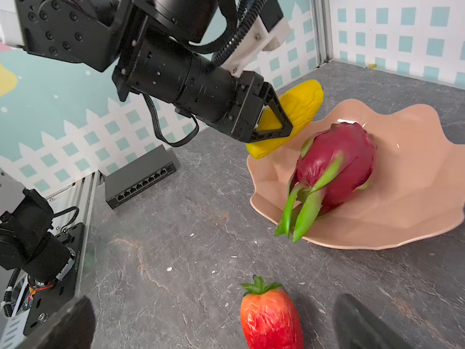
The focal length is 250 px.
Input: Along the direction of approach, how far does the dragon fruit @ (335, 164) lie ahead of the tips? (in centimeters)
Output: In the gripper's forward direction, the gap from the tips to the dragon fruit @ (335, 164) measures 19.4 centimeters.
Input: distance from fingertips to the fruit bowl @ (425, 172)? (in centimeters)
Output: The separation between the fingertips and the fruit bowl @ (425, 172) measures 33.2 centimeters.
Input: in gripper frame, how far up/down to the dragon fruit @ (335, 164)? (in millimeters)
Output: The gripper's vertical error to the dragon fruit @ (335, 164), expressed in its own frame, is 38 millimeters down.
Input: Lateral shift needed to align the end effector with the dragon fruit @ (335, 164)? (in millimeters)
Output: I need to move sideways to line up with the dragon fruit @ (335, 164), and the move is 141 millimeters right.
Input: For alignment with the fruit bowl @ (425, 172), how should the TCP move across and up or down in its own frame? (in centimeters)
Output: Aligning the claw with the fruit bowl @ (425, 172) in the end effector's frame takes 25.7 centimeters right and 5.3 centimeters down.
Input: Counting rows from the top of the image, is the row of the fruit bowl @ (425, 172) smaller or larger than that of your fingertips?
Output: The row number is smaller for the fruit bowl @ (425, 172).
